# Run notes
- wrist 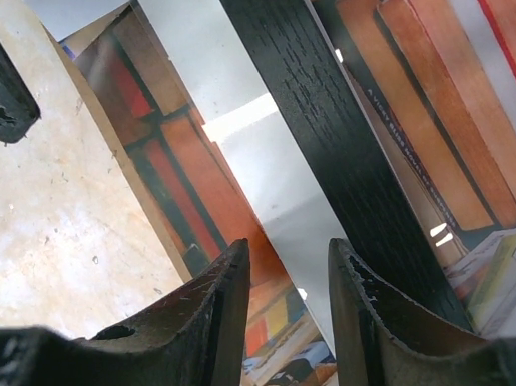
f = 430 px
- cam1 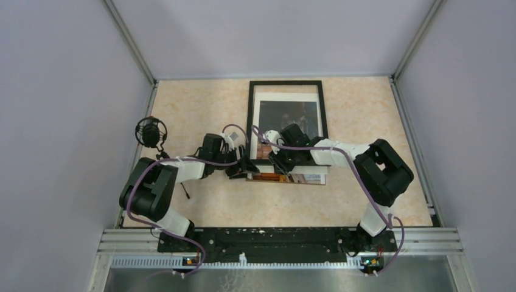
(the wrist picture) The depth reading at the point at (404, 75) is 0.132 m.
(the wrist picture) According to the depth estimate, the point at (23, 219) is 0.187 m from the camera.
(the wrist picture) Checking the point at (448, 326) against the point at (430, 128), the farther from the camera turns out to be the point at (430, 128).
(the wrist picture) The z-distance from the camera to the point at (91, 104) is 0.166 m.
